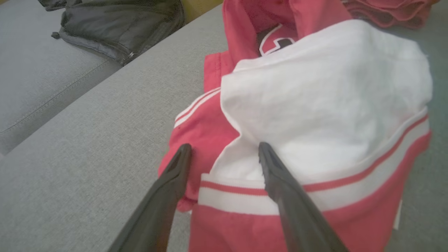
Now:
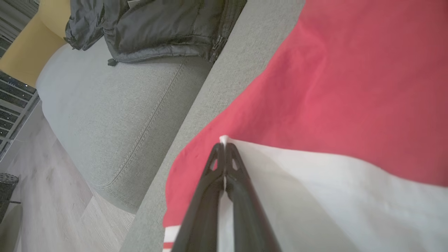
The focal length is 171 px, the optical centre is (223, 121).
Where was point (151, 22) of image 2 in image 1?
[91, 21]
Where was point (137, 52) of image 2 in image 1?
[74, 37]
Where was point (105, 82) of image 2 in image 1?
[41, 49]
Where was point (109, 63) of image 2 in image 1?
[52, 35]
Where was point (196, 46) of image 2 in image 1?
[117, 52]
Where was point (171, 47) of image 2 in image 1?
[99, 45]
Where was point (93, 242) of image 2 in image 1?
out of view
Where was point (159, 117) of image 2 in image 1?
[68, 93]
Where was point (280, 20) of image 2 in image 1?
[152, 59]
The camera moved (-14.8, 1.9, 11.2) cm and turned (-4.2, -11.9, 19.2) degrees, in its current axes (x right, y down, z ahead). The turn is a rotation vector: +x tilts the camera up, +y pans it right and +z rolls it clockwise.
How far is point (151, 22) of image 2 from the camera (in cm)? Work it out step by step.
Same point in image 1: (91, 21)
Lens distortion: too large to triangulate
Estimated depth ≈ 29.8 cm
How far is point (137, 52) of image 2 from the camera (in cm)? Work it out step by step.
Same point in image 1: (74, 37)
Lens distortion: too large to triangulate
Estimated depth ≈ 33.6 cm
